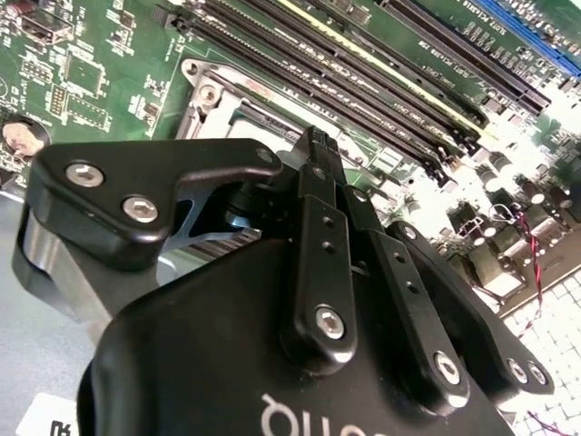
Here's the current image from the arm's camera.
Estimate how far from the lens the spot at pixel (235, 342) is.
6.4cm

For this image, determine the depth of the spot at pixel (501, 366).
8.7cm

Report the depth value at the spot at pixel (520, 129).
17.8cm

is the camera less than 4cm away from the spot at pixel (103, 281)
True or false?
false

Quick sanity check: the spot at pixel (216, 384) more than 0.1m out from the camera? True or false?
false

